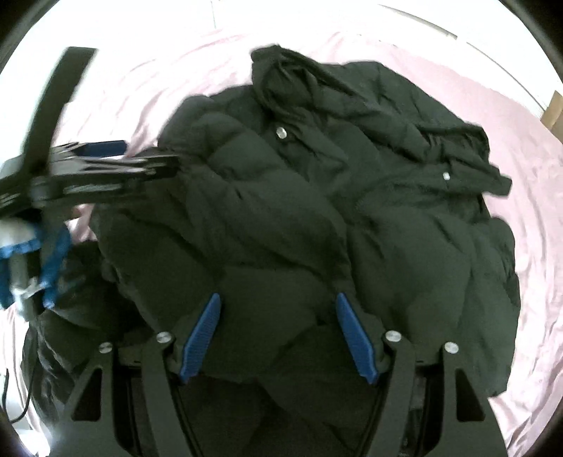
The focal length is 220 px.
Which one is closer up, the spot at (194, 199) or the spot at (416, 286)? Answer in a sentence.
Between the spot at (194, 199) and the spot at (416, 286), the lens is nearest to the spot at (416, 286).
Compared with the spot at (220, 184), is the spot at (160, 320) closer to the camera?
yes
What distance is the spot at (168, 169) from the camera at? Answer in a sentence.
The spot at (168, 169) has a depth from the camera of 13.2 cm.
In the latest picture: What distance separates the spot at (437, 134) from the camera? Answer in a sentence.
Along the camera's viewing axis, the spot at (437, 134) is 25.1 cm out.
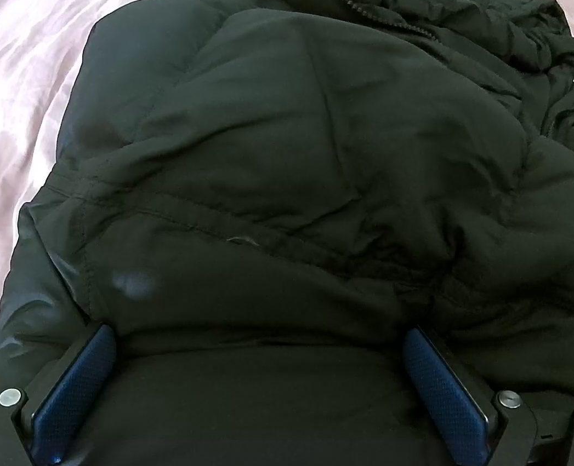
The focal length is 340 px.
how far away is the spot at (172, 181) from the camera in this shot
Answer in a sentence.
The spot at (172, 181) appears at a camera distance of 8.9 cm.
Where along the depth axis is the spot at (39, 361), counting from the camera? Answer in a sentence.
The camera sees the spot at (39, 361) at a depth of 7.8 cm.
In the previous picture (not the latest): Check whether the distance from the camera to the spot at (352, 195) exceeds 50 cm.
no
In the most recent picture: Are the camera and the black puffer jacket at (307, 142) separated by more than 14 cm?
no
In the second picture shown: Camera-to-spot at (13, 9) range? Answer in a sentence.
Measured from the camera, the spot at (13, 9) is 30.7 cm away.
